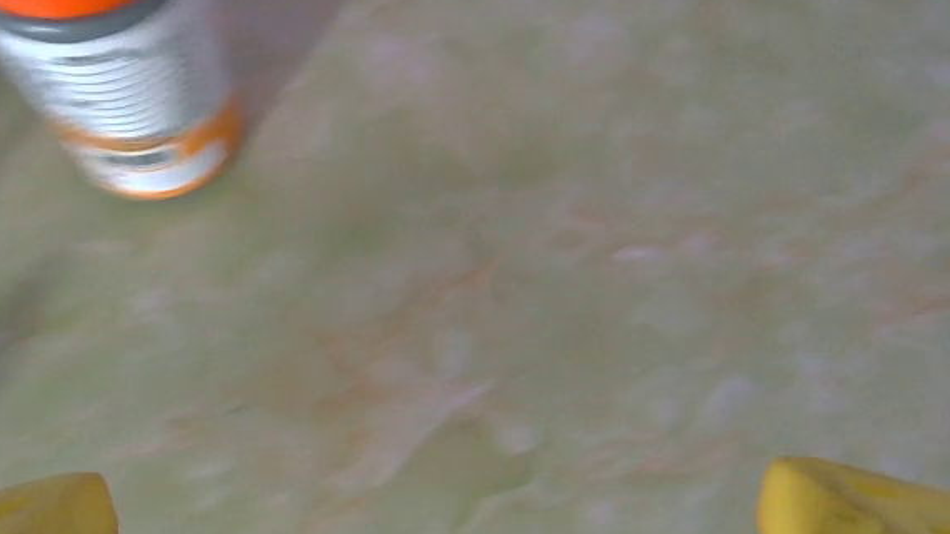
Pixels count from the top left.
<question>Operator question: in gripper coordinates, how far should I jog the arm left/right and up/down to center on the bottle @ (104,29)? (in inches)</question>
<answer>2.6 inches left and 2.2 inches up</answer>
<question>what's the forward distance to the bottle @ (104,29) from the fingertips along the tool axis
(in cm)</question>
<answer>roughly 6.9 centimeters</answer>
